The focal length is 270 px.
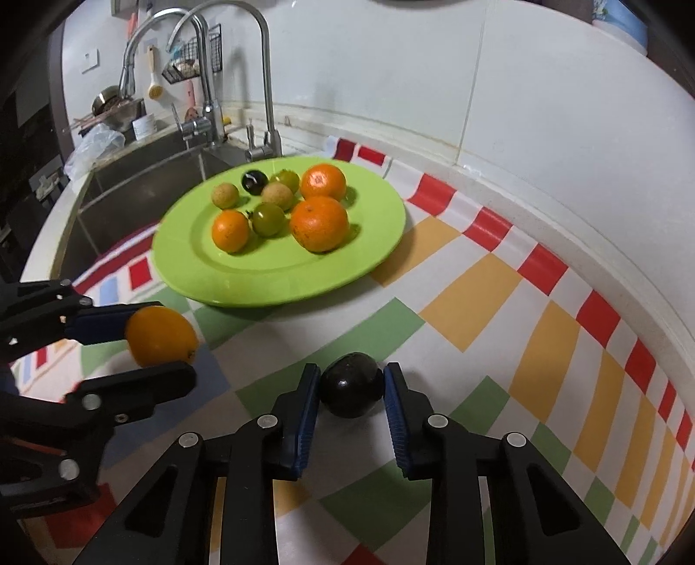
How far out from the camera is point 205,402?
0.12m

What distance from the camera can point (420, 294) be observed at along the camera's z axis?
0.583 ft

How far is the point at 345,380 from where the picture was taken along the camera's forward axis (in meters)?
0.11

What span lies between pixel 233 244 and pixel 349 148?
21.8 centimetres

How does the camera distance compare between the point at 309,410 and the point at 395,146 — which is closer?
the point at 309,410

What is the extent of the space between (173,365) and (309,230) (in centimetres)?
11.9

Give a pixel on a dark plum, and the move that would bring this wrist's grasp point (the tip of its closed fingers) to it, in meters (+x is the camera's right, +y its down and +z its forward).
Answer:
(352, 385), offset (-0.001, -0.001, -0.023)

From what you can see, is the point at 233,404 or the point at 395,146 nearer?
the point at 233,404

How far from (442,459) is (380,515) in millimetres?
63

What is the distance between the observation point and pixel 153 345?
0.09 m

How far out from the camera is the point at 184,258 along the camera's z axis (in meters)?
0.17

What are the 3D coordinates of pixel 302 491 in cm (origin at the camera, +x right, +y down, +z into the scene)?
(-2.3, 8.8, 9.8)

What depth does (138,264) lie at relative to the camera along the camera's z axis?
18.5cm

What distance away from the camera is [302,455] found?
0.228 ft

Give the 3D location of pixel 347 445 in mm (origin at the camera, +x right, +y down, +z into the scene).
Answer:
(-2, 70, 114)

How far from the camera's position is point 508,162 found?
0.20 metres

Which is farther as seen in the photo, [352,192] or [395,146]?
[395,146]

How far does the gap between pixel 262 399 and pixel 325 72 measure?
403 mm
